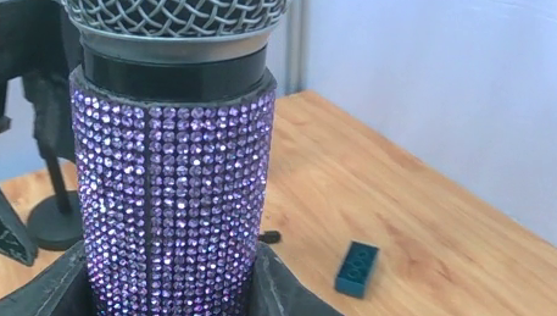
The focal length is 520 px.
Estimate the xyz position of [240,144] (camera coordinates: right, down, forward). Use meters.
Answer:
(-0.007, -0.002, 0.094)

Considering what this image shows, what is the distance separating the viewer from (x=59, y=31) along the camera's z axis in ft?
1.00

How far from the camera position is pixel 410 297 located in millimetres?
574

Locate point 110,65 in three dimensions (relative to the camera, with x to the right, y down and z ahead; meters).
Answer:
(-0.028, -0.015, 0.085)

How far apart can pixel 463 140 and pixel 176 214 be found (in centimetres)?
67.6

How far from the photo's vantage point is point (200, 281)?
10.3 centimetres

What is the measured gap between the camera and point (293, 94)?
3.181ft

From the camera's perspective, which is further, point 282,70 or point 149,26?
point 282,70

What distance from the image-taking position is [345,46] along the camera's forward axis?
2.860 feet

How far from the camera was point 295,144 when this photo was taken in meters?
0.82

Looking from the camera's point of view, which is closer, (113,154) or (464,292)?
(113,154)

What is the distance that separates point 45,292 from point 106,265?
13 millimetres

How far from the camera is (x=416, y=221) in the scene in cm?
68.1

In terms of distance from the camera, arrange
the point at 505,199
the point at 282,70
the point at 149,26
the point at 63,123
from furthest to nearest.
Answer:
the point at 282,70 → the point at 505,199 → the point at 63,123 → the point at 149,26

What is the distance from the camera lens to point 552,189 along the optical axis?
63.6 cm

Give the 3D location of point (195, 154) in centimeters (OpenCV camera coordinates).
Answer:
(-1.5, -0.1, 9.0)

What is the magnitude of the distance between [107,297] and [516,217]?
663 millimetres

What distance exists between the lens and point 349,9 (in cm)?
83.4

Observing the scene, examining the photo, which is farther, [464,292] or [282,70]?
[282,70]

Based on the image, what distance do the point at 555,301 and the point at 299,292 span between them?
559 millimetres

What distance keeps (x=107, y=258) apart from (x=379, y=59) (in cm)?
74.8

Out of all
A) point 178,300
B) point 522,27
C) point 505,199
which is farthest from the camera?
point 505,199
